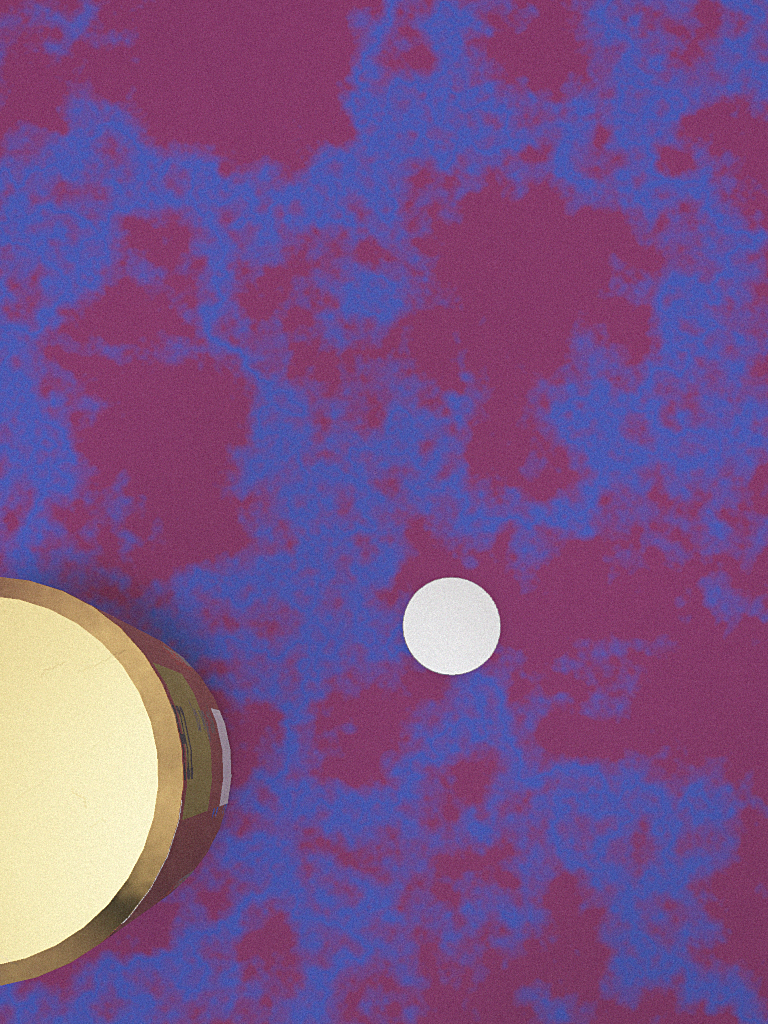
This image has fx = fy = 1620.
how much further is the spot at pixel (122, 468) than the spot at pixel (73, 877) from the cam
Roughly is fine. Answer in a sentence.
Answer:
The front-to-back separation from the spot at pixel (73, 877) back to the spot at pixel (122, 468) is 12 centimetres.
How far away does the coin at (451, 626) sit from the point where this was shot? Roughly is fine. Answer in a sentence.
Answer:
The distance between the lens and the coin at (451, 626) is 40 centimetres.
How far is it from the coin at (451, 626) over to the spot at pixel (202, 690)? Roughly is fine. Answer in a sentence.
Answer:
Measured point to point, the coin at (451, 626) and the spot at pixel (202, 690) are 7 centimetres apart.
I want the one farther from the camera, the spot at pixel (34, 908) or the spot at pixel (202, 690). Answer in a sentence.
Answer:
In this photo, of the spot at pixel (34, 908) and the spot at pixel (202, 690), the more distant one is the spot at pixel (202, 690).
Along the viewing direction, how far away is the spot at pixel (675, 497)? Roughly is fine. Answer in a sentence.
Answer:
From where the picture was taken, the spot at pixel (675, 497) is about 41 centimetres away.
